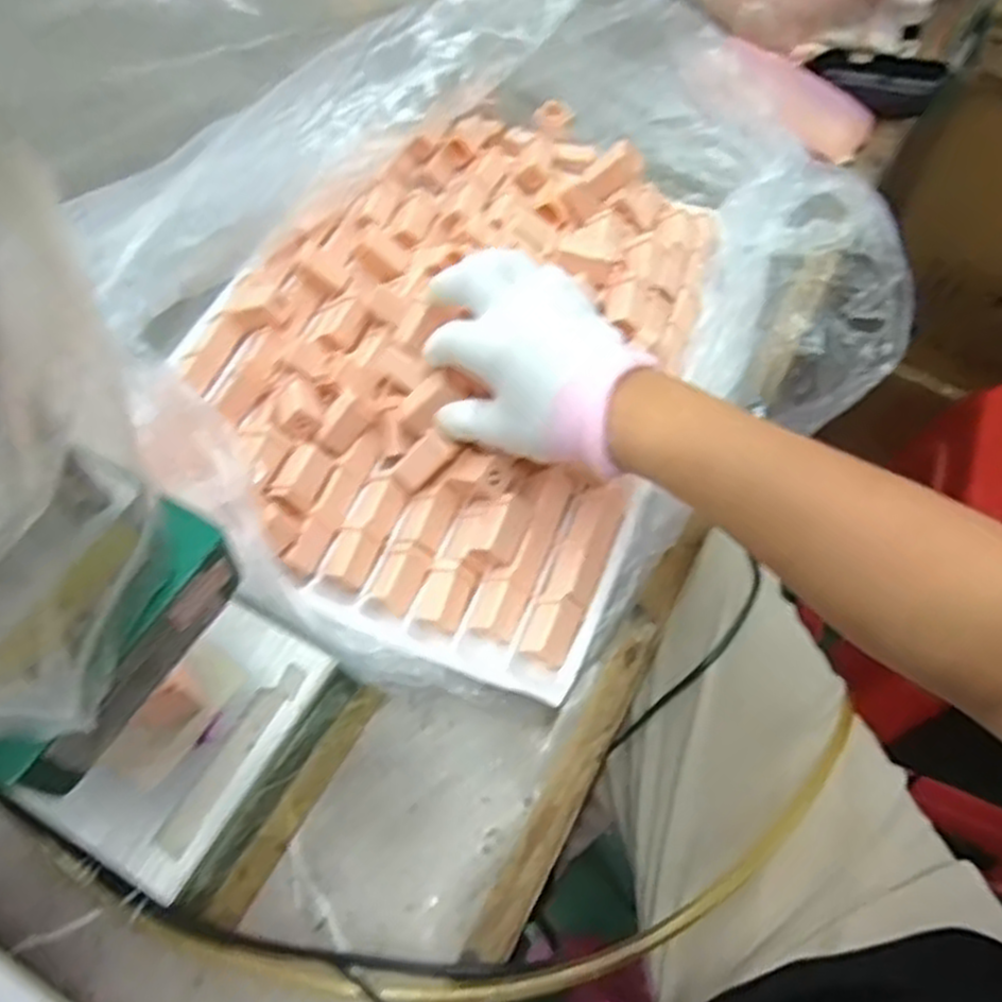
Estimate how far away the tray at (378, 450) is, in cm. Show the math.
Edge pixels: (554, 101), (359, 612)
Physical span ≈ 34.4 cm
Span in pixels = √((554 − 359)² + (612 − 101)²) = 547 px
Focal length ≈ 820 px
Distance = focal length × physical span ÷ span in pixels = 820 × 34.4 ÷ 547 = 51.6 cm
